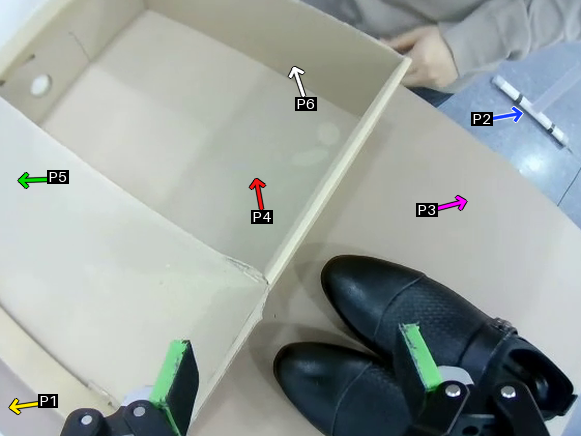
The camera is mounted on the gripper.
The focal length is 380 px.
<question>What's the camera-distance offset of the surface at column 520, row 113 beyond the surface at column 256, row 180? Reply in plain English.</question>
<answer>Behind the surface at column 256, row 180, at a greater camera distance, sits the surface at column 520, row 113, by 111.7cm.</answer>
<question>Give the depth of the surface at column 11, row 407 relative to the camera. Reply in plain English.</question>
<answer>The surface at column 11, row 407 sits 28.9cm from the camera.</answer>
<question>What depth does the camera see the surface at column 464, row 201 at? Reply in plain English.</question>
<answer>Looking through the camera, the surface at column 464, row 201 is about 38.3cm away.</answer>
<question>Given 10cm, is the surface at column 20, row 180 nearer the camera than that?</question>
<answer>No</answer>
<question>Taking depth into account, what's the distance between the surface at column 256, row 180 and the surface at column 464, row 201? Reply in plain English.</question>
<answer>The Euclidean distance from the surface at column 256, row 180 to the surface at column 464, row 201 measures 22.6cm.</answer>
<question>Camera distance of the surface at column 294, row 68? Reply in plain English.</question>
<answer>Seen from the camera, the surface at column 294, row 68 lies at a depth of 37.6cm.</answer>
